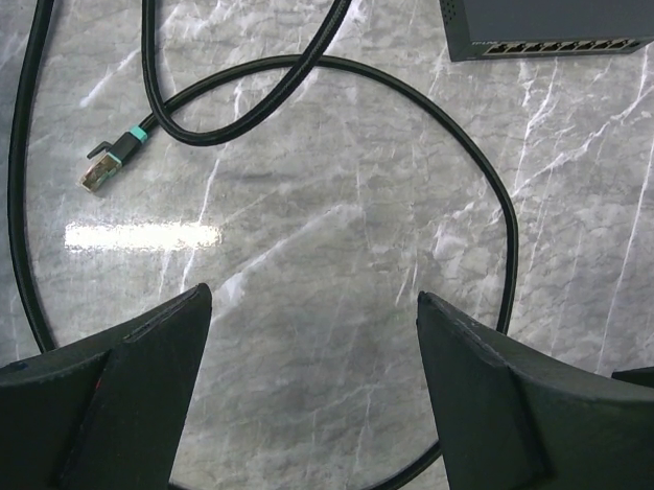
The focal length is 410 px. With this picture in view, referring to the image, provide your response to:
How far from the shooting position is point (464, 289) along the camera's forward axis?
26.5 cm

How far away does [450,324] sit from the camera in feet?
0.360

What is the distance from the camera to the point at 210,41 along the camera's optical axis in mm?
243

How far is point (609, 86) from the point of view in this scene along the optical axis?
30.7 cm

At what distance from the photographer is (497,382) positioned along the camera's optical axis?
7.8cm

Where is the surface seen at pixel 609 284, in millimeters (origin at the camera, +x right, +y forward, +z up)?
(204, 291, -29)

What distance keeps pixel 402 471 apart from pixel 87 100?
0.927 feet

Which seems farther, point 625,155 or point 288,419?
point 625,155

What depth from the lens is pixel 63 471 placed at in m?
0.071

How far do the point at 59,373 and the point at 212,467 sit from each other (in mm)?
182

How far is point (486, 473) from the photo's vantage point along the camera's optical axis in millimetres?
83

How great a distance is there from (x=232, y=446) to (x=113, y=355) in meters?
0.167

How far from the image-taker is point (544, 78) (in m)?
0.294

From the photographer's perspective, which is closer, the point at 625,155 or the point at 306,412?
the point at 306,412

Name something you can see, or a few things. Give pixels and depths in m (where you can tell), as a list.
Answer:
- teal boot (129, 143): 0.221 m
- thick black cable (508, 209)

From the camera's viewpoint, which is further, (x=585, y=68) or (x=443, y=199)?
(x=585, y=68)

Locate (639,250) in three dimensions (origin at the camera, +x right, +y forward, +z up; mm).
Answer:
(233, 299, -4)

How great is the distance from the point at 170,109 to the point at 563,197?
0.267m
